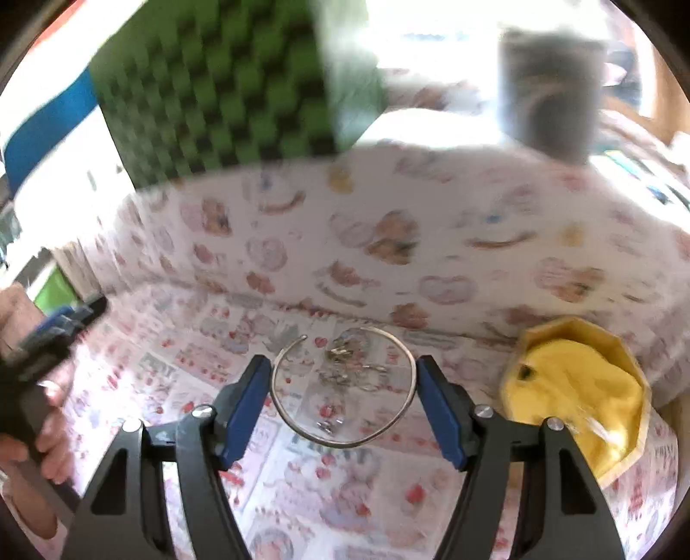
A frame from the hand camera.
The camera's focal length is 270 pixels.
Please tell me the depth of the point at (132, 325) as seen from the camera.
9.8in
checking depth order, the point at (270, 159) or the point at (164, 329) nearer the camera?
the point at (270, 159)
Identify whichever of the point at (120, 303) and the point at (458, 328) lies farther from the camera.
the point at (120, 303)
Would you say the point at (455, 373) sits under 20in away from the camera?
yep
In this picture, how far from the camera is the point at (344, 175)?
5.1in
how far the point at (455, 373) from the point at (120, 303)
17.6in
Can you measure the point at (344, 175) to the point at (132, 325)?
12.1in
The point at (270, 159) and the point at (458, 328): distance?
6.7in
